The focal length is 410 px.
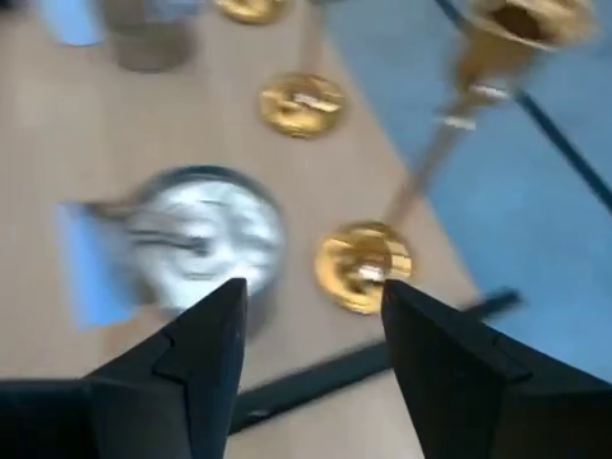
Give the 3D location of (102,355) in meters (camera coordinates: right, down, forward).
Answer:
(-0.189, 0.117, 0.371)

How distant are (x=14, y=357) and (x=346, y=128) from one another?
360mm

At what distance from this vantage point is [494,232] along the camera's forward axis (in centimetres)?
146.4

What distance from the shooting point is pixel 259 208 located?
0.20 metres

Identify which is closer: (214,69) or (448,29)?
(214,69)

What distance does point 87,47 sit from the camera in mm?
536

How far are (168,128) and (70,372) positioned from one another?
240 millimetres

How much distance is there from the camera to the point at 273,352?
24.8 cm

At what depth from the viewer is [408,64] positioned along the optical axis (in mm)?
1789

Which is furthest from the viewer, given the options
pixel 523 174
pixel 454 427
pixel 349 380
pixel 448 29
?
pixel 448 29

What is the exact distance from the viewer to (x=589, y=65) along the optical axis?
1.90 m

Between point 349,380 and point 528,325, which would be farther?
point 528,325

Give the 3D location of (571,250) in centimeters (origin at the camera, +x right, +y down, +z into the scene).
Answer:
(90.8, 7.2, 146.5)

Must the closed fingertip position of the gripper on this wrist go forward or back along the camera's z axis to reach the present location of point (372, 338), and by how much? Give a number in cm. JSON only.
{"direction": "forward", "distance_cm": 14.9}

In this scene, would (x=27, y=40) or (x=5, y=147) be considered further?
(x=27, y=40)

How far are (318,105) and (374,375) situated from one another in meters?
0.20

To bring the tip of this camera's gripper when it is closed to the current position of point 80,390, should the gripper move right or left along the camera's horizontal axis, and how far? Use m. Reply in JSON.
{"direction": "left", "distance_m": 0.022}

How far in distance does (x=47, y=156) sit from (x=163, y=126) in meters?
0.24

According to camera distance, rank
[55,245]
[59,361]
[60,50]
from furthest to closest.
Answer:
[60,50]
[55,245]
[59,361]

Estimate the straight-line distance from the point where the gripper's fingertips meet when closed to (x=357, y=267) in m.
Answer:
0.17

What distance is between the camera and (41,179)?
0.44 m

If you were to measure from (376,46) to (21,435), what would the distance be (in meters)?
1.99

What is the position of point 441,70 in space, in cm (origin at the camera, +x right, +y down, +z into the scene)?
(57.6, -67.7, 178.9)

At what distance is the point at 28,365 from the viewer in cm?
36.0

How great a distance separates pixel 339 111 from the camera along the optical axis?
332 mm

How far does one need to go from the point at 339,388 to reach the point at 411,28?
1.98 metres

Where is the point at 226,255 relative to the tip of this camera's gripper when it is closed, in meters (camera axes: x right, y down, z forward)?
(-0.039, -0.006, 0.072)
